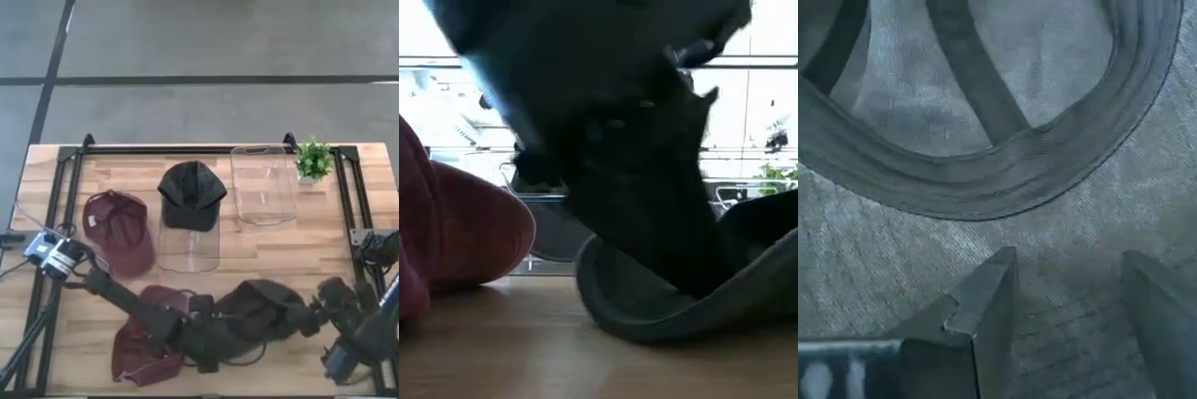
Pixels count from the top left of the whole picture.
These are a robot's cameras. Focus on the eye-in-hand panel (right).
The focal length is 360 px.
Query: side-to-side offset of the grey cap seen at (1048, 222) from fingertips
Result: Left by 0.8 cm
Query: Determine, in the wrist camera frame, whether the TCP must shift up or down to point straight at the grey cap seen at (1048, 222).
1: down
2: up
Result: 2
